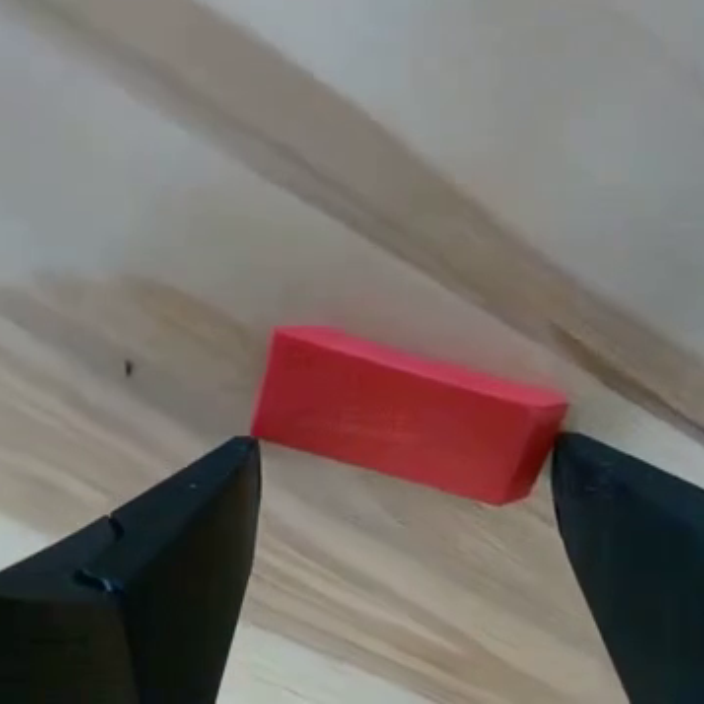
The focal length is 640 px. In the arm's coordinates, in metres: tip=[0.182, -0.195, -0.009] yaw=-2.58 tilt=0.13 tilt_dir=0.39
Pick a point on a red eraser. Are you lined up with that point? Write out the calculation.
Red eraser: pixel (405, 419)
Going straight down, the gripper lands at: (408, 465)
Gap right in the image ≈ -0.001 m
Gap up in the image ≈ 0.012 m
Image right, in the arm's axes = (cos(yaw), sin(yaw)) = (cos(-2.58), sin(-2.58)) = (-0.846, -0.533)
Image up, in the arm's axes = (-sin(yaw), cos(yaw)) = (0.533, -0.846)
Move = gap right · image right + gap up · image up = -0.001 · (-0.846, -0.533) + 0.012 · (0.533, -0.846) = (0.007, -0.010) m
Goal = tip + move = (0.182, -0.195) + (0.007, -0.010) = (0.189, -0.205) m
Length of the move = √(0.007² + (-0.010)²) = 0.012 m
Lined up (within 0.02 m)? 0.012 < 0.02, so yes
